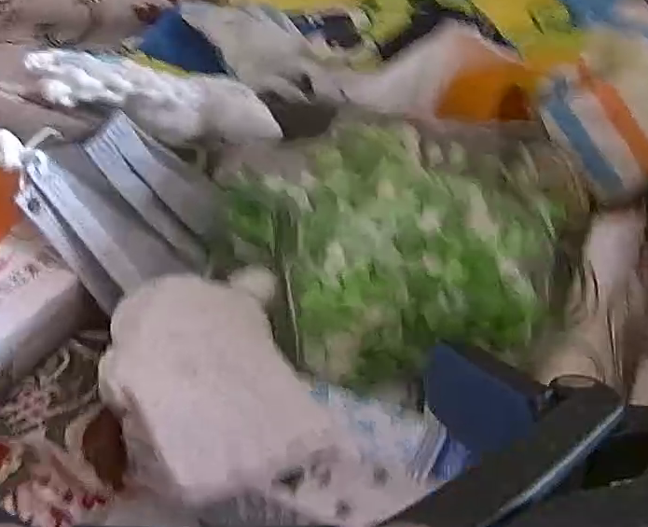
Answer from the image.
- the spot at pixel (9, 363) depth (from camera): 0.233 m
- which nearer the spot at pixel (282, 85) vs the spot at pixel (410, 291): the spot at pixel (410, 291)
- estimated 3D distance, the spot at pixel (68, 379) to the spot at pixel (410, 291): 0.132 m
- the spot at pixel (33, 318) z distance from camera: 0.241 m
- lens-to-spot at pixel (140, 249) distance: 0.275 m
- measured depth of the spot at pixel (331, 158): 0.302 m
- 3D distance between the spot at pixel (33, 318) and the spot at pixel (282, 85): 0.191 m
